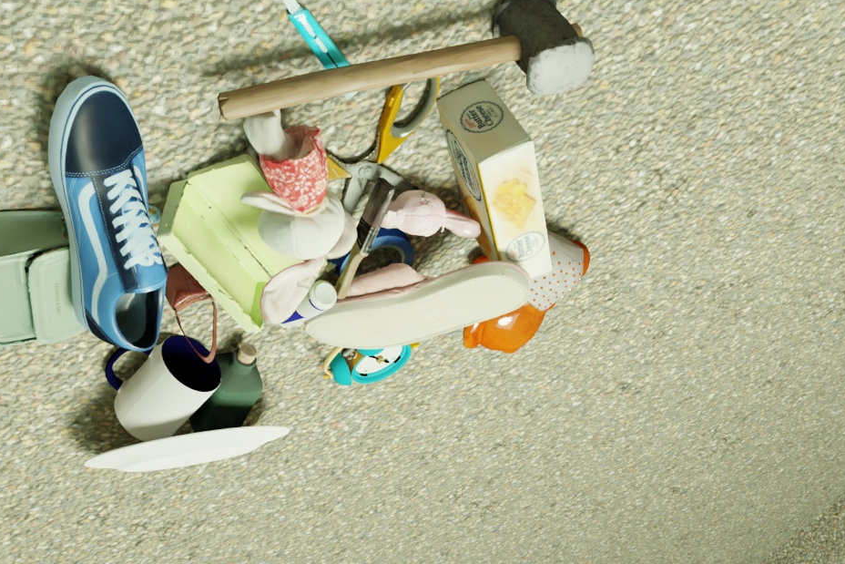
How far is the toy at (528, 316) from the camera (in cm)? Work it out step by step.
Opposite edges: (580, 241), (484, 348)
Actual size ≈ 17.6 cm
Size in the image = √((580 - 484)² + (348 - 241)²) = 144 px
Focal length ≈ 840 px
Depth = focal length · actual size / size in the image = 840 · 17.6 / 144 = 102.7 cm
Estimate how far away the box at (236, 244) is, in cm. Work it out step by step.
Opposite edges: (188, 175), (263, 324)
Actual size ≈ 16.7 cm
Size in the image = √((263 - 188)² + (324 - 175)²) = 167 px
Depth = focal length · actual size / size in the image = 840 · 16.7 / 167 = 84.0 cm
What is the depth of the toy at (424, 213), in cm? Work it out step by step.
Opposite edges: (389, 205), (480, 229)
Actual size ≈ 10.0 cm
Size in the image = √((480 - 389)² + (229 - 205)²) = 94 px
Depth = focal length · actual size / size in the image = 840 · 10.0 / 94 = 89.4 cm
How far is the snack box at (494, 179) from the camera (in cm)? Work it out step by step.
Opposite edges: (475, 81), (533, 278)
Actual size ≈ 21.1 cm
Size in the image = √((533 - 475)² + (278 - 81)²) = 205 px
Depth = focal length · actual size / size in the image = 840 · 21.1 / 205 = 86.5 cm
